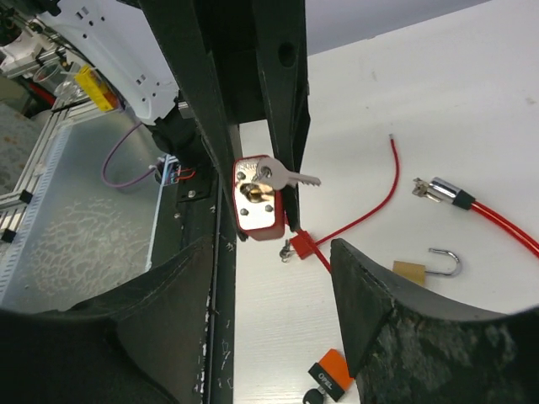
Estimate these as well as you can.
### What advance is still needed to bring the fingertips level with the silver key seen at [272, 172]? No need to be exact.
0.02 m

### In this image, is the red padlock seen at [257, 202] less than 0.013 m from the tips of the fingers?
No

### Is my end effector aligned on the silver key seen at [272, 172] inside 0.01 m?
No

